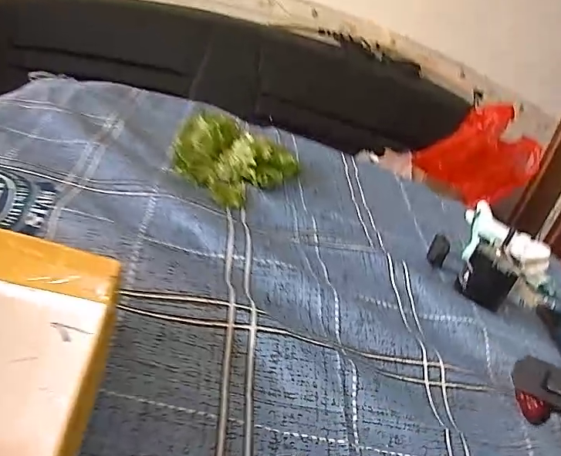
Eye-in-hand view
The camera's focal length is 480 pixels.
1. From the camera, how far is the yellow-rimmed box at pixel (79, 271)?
0.3 metres
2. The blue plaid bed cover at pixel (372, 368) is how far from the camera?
0.3 metres
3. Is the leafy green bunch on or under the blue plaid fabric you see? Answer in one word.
On
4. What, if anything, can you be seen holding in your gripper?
No gripper can be clearly made out in view, and nothing is seen being held.
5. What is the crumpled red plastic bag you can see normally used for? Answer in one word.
Carrying
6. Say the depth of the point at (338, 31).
1.6 metres
